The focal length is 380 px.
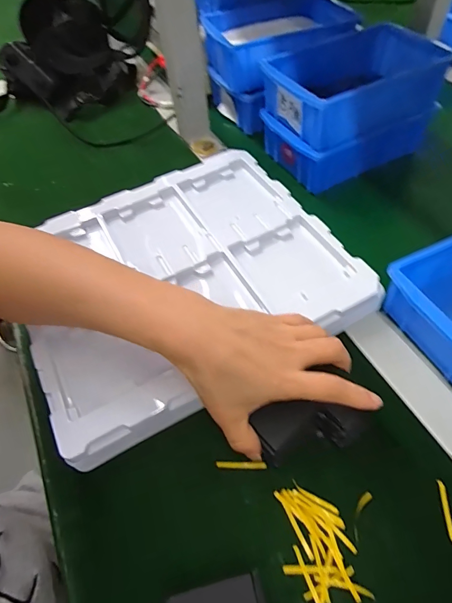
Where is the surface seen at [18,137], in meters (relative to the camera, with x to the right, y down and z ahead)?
(-0.346, -0.273, 0.630)

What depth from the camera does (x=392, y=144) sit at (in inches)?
19.43

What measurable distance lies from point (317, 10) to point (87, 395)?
0.654 metres

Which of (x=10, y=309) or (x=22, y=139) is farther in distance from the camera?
(x=22, y=139)

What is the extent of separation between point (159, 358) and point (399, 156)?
0.441m

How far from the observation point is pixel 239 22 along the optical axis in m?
0.583

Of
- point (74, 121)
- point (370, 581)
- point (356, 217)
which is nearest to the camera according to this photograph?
point (370, 581)

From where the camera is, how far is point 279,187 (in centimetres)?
46.4

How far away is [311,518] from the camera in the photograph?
28.1 cm

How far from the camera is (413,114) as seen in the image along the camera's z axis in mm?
470

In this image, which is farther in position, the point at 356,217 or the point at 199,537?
the point at 356,217

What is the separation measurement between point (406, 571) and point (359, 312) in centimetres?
20.9

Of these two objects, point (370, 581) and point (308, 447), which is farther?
point (308, 447)

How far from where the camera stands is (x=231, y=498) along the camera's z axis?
0.294 meters

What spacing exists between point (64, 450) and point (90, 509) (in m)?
0.051

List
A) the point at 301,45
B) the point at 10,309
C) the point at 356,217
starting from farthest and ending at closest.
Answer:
the point at 356,217 → the point at 301,45 → the point at 10,309

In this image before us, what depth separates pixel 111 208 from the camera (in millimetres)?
459

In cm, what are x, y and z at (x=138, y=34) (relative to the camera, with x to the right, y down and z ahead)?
(-17.3, -52.6, 74.4)

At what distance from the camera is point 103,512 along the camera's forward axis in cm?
29.0

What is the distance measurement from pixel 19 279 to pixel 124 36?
70.6cm

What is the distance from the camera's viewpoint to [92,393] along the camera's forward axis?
32.2 centimetres

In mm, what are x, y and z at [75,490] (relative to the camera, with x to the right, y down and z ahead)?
(-121, 153, 304)

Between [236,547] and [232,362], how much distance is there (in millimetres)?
140
